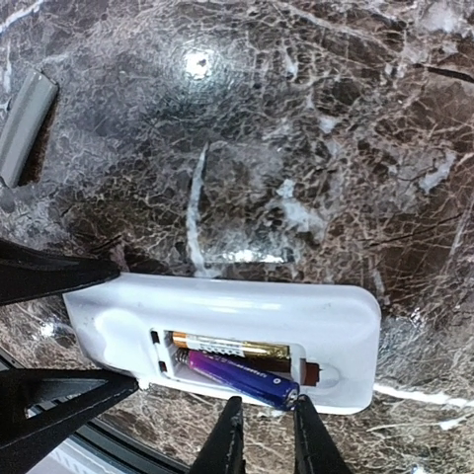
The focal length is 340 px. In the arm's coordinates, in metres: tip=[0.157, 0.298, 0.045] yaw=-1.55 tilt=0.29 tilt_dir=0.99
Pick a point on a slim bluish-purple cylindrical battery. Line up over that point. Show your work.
Slim bluish-purple cylindrical battery: at (277, 392)
Going straight down, the gripper lands at: (277, 385)
Offset right in the image ≈ 0.001 m
Offset up in the image ≈ 0.000 m
Image right, in the arm's axes = (cos(yaw), sin(yaw)) = (cos(-1.55), sin(-1.55)) = (0.021, -1.000)
Image up, in the arm's axes = (-sin(yaw), cos(yaw)) = (1.000, 0.021)
Move = offset right × image right + offset up × image up = 0.001 × (0.021, -1.000) + 0.000 × (1.000, 0.021) = (0.000, -0.001) m
Target = tip + move = (0.157, 0.298) + (0.000, -0.001) = (0.157, 0.297) m
Distance to move = √(0.000² + (-0.001)²) = 0.001 m
Lined up before the move (within 0.02 m)? 0.001 < 0.02, so yes
